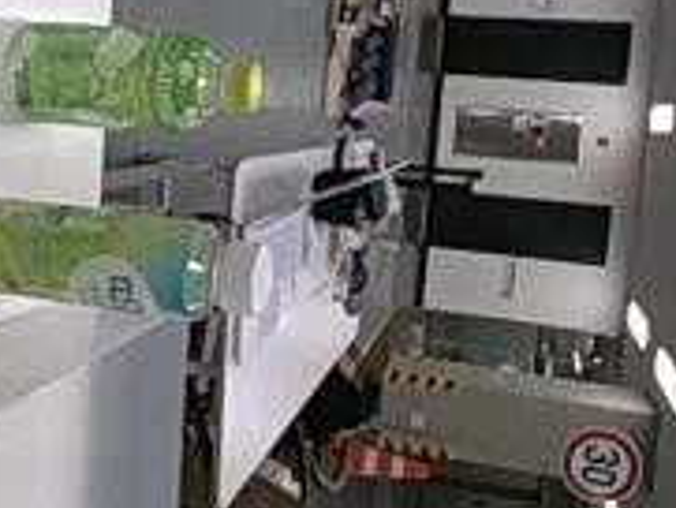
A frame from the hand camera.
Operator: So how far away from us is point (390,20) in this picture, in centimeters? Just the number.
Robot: 533.1
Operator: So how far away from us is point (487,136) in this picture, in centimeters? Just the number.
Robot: 859.9
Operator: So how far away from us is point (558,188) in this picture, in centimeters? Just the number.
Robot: 850.5
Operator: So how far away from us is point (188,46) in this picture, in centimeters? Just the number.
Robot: 46.2
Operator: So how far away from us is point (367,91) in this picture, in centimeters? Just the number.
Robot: 532.3
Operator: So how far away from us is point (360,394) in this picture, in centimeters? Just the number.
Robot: 229.6
